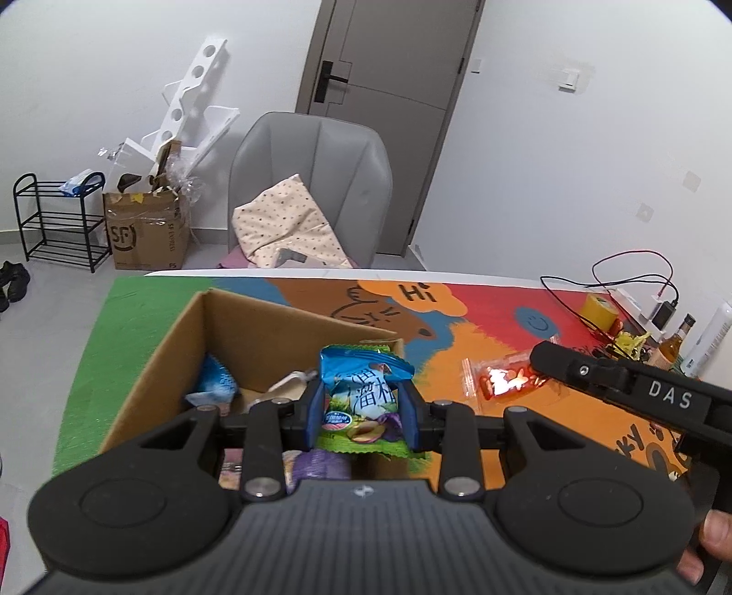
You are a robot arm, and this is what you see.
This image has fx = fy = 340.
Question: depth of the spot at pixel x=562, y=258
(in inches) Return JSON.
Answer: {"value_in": 42.9}

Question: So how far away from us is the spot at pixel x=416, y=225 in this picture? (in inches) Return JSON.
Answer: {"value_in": 86.5}

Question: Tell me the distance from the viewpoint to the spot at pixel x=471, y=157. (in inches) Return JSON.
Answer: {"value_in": 63.4}

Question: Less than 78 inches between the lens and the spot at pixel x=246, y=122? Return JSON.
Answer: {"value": true}

